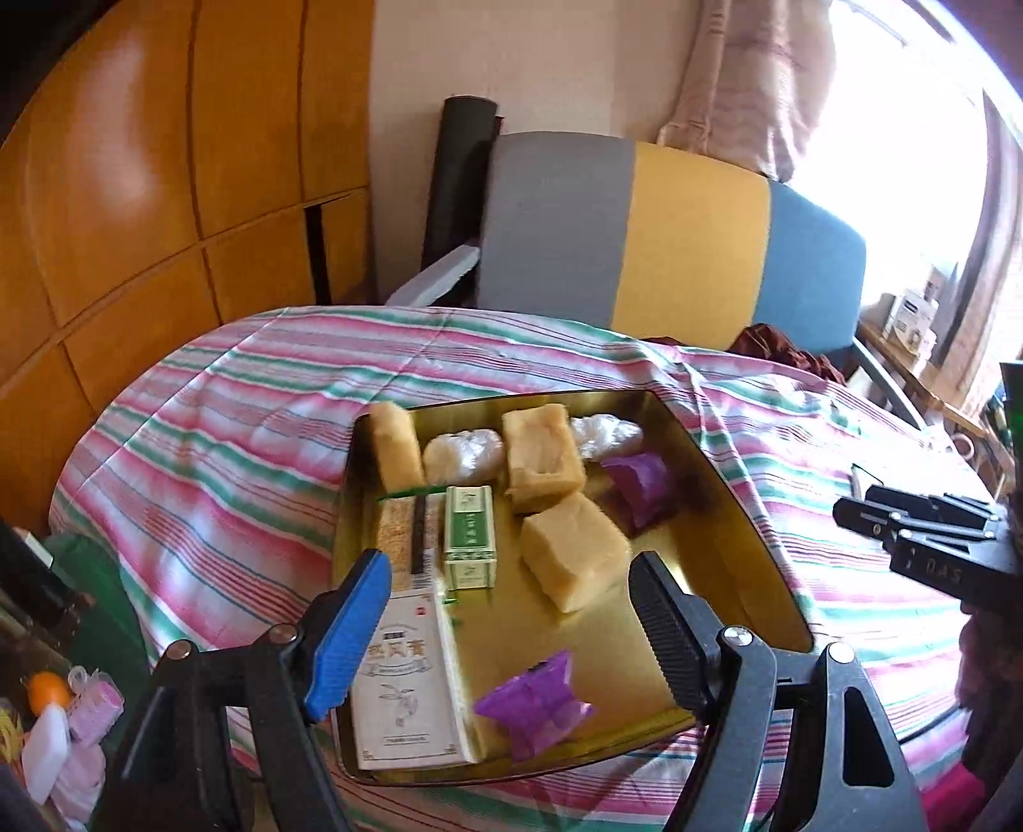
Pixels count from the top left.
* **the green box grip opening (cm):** 3.3
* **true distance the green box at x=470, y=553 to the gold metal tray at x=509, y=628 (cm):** 5.6
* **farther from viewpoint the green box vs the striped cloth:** striped cloth
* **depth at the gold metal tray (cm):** 23.7
